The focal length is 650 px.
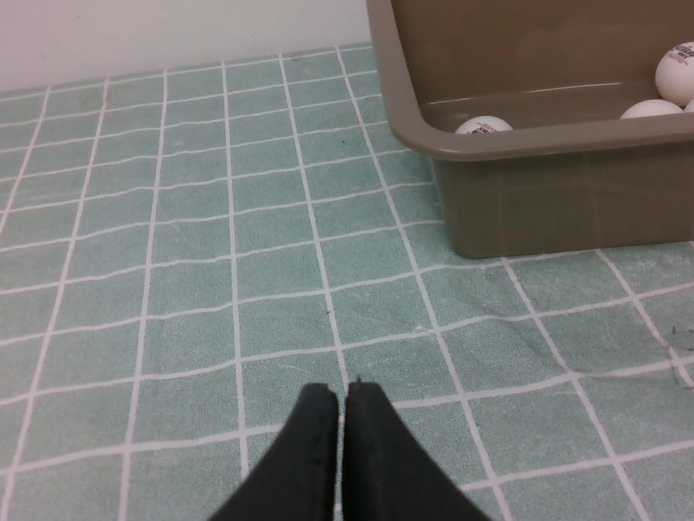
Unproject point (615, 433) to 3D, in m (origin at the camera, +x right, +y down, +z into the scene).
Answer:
(0.106, 0.068, 0.263)

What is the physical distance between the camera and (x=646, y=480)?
24.7cm

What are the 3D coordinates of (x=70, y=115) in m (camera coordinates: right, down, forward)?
(-0.213, -0.112, 0.500)

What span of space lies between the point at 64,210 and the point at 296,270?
16.4 centimetres

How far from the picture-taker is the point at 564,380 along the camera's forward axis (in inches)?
11.12

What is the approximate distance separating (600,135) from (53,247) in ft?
0.973

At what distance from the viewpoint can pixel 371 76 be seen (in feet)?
1.676

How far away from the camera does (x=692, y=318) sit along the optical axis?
30.6 cm

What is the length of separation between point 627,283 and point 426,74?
0.679 ft

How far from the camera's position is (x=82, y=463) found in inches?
10.45

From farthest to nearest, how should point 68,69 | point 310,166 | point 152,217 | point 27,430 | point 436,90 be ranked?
point 68,69, point 436,90, point 310,166, point 152,217, point 27,430

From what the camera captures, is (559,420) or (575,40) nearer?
(559,420)

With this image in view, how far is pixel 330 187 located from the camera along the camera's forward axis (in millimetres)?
403

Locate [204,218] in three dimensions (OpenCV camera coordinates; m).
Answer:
(-0.085, -0.025, 0.389)

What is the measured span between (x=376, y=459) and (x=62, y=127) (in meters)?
0.470

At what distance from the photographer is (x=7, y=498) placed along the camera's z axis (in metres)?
0.256

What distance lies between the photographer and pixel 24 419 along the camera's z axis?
285 mm

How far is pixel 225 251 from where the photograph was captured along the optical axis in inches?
14.31

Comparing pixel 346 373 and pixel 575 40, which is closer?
pixel 346 373

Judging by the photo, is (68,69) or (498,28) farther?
(68,69)

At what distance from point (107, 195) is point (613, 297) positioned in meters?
0.303

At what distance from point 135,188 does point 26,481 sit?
0.680 ft

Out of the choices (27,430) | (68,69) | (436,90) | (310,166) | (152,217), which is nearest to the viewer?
(27,430)
